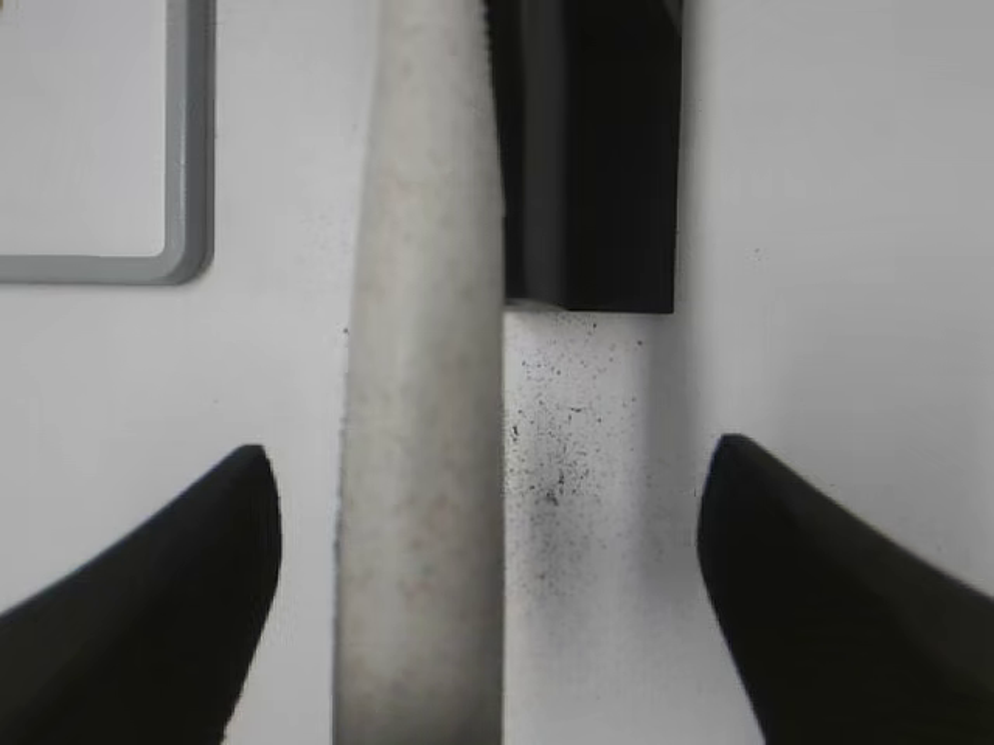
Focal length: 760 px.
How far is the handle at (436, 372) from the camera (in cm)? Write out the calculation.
Actual size ≈ 1.7 cm
Endpoints: (348, 371), (501, 373)
Size in pixels = √((501 − 348)² + (373 − 371)²) = 153 px
Depth = focal length × actual size / size in pixels = 760 × 1.7 / 153 = 8.4 cm
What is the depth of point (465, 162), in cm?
8.4
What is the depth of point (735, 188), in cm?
21.3
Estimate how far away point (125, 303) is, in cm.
23.9
